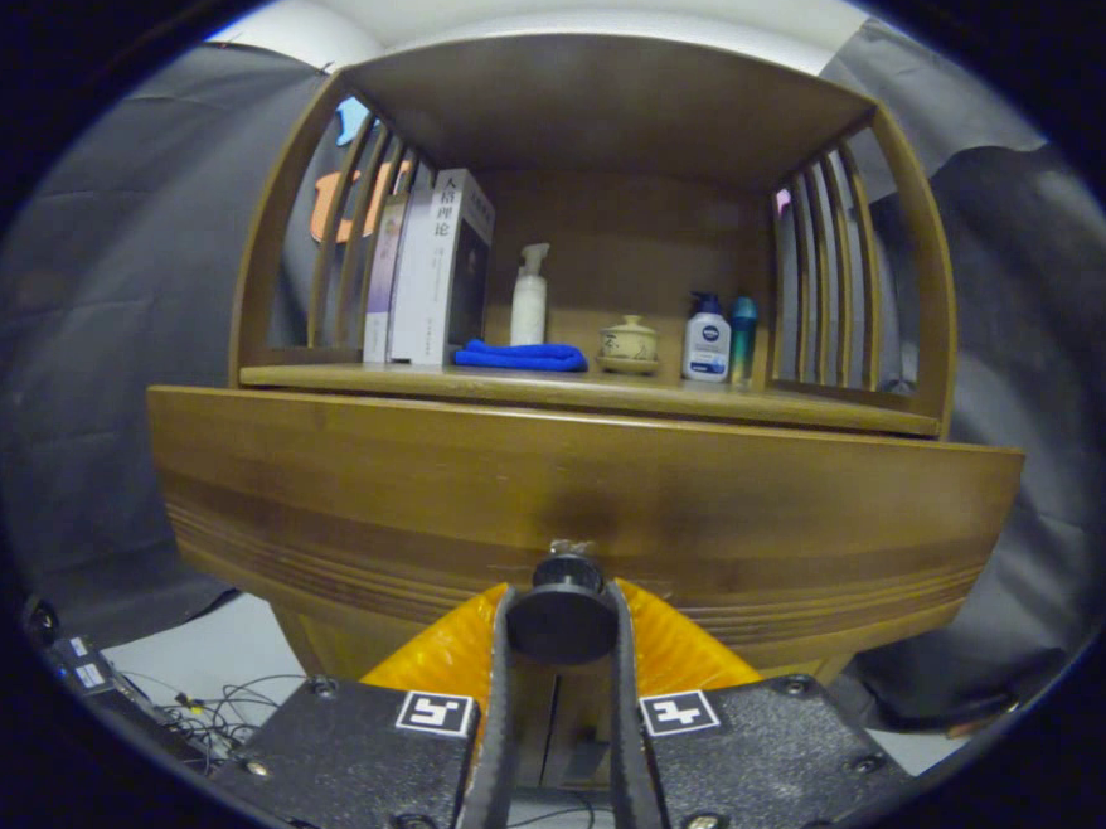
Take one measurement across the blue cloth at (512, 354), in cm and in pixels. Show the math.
Physical size ≈ 13.8 cm
Opposite edges: (456, 351), (585, 359)
Apparent size = √((585 − 456)² + (359 − 351)²) = 129 px
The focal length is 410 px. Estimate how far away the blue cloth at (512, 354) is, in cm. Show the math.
Depth = focal length × physical size / apparent size = 410 × 13.8 / 129 = 43.9 cm
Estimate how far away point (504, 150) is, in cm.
43.7
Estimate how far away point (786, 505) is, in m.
0.137
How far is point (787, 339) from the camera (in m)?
0.499
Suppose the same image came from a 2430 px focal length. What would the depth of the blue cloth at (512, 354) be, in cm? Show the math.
Depth = focal length × physical size / apparent size = 2430 × 13.8 / 129 = 260.0 cm
